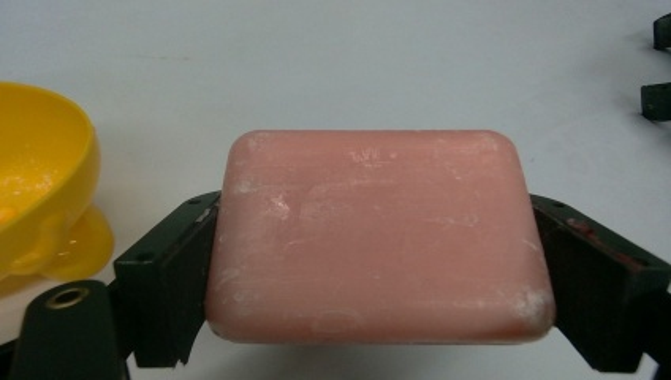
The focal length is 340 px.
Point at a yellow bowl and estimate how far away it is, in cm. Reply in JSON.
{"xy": [57, 243], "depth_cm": 11.2}
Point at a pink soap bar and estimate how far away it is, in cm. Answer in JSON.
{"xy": [379, 249], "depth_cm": 6.6}
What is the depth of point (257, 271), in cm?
6.4
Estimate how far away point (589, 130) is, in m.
0.212
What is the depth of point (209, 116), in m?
0.190
